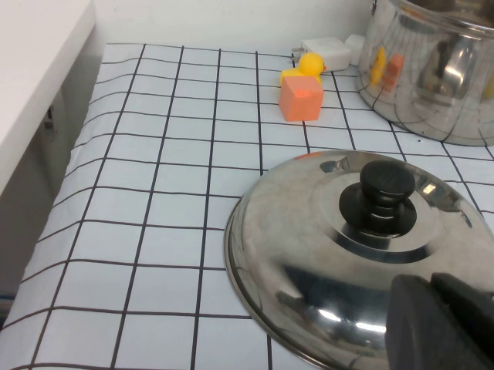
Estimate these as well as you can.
1. If the orange block at (301, 95) were slid to the lid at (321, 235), which way would it move in the image, down or up?
(A) up
(B) down
B
2. Is the width of the orange block at (301, 95) shorter than 20 millimeters?
(A) Yes
(B) No
B
3. The lid is the target. Does the orange block at (301, 95) need to go farther from the camera or closer to it to reach it? Choose one.
(A) closer
(B) farther
A
